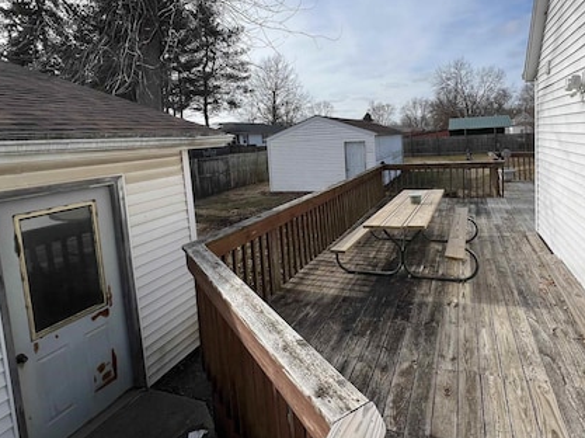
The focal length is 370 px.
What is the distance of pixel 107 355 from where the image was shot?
4020 mm

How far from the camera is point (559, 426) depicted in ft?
6.55

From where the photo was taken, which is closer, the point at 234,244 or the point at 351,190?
the point at 234,244

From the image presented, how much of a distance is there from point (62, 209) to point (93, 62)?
221 inches

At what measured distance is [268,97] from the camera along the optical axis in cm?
3863

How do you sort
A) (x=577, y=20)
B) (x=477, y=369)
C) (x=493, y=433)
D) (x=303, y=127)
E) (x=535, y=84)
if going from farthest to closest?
(x=303, y=127)
(x=535, y=84)
(x=577, y=20)
(x=477, y=369)
(x=493, y=433)

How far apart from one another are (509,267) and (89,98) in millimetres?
5437

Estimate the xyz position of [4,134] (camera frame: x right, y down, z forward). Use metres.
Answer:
(-1.92, -0.61, 2.81)

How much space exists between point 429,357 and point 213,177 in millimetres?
15950

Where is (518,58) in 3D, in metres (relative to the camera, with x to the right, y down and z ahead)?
(26.15, -18.53, 36.67)

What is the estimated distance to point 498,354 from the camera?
269 cm

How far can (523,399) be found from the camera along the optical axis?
224cm

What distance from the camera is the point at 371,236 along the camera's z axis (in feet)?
19.8

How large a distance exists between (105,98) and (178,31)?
14.1 feet

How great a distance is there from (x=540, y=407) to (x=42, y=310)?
371cm

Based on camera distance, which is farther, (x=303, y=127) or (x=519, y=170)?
(x=303, y=127)

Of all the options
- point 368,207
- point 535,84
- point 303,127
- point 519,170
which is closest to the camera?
point 535,84

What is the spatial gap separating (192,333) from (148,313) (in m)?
0.90

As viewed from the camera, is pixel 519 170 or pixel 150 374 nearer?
pixel 150 374

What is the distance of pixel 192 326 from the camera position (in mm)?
5111

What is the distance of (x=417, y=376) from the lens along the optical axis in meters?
2.61

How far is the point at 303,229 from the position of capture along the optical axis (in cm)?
475

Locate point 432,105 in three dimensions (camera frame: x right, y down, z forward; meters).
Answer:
(21.11, -16.91, 50.33)
